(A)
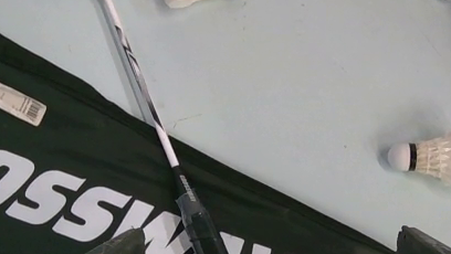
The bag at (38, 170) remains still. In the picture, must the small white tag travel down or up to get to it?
Down.
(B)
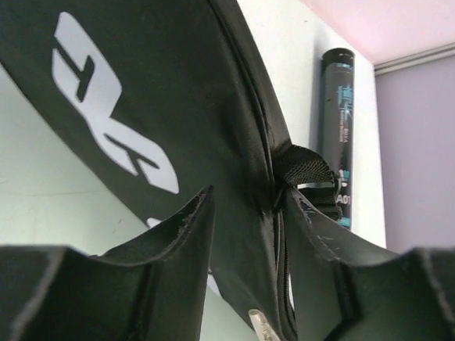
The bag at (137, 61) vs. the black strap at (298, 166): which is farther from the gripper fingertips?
The bag.
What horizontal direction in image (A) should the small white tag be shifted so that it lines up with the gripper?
Right.
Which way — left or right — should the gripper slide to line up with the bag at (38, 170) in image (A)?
Left.
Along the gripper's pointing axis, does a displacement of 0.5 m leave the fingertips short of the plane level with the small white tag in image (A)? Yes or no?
No.
